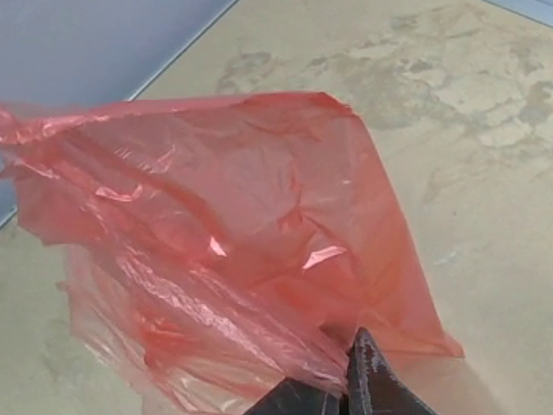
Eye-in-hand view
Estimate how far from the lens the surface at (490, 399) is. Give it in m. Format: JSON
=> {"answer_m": 0.409}
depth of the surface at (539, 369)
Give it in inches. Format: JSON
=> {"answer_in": 15.9}
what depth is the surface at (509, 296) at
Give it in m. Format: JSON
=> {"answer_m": 0.442}
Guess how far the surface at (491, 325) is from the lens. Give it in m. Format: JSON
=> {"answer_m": 0.436}
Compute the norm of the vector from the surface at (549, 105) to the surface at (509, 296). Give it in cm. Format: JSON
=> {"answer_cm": 18.0}
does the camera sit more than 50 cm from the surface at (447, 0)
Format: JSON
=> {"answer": true}
